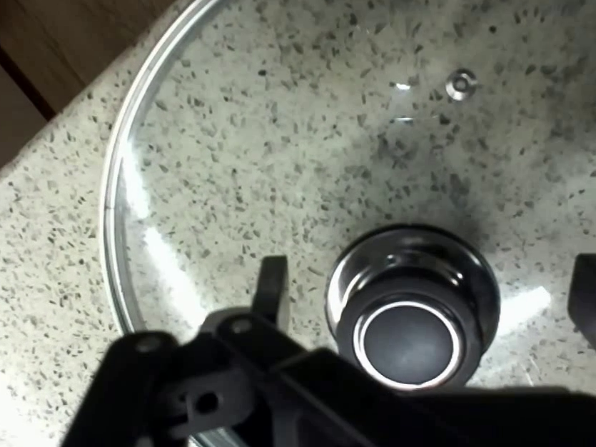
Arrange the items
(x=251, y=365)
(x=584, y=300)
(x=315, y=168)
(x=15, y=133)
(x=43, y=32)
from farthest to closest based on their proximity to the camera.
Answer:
(x=43, y=32)
(x=15, y=133)
(x=315, y=168)
(x=584, y=300)
(x=251, y=365)

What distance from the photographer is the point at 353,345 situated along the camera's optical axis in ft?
0.56

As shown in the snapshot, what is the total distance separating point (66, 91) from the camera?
1175mm

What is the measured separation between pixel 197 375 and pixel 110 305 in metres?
0.16

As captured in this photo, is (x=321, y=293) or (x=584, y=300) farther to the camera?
(x=321, y=293)

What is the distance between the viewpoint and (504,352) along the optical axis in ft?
0.70

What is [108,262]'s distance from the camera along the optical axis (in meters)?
0.25

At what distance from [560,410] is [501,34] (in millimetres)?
137

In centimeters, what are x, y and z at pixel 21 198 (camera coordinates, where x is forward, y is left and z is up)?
(24.9, 12.6, 1.1)

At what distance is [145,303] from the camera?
24.9cm

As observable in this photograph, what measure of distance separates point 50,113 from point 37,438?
3.351 feet

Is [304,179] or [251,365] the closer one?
[251,365]

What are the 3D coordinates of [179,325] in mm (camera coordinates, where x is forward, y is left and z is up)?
(249, 55, -48)

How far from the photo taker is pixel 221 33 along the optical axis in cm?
20.5

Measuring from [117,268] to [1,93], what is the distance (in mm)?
982

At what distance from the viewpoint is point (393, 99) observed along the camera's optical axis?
195 millimetres

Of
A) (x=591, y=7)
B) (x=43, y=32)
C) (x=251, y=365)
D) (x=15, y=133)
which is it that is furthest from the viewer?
(x=43, y=32)

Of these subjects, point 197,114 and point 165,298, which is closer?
point 197,114

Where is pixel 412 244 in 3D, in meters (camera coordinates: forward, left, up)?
(0.183, -0.041, -0.007)

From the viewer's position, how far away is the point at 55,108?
1.19 meters

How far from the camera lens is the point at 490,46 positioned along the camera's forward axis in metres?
0.18

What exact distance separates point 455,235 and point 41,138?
0.18 meters

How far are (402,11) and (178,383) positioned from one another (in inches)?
5.79
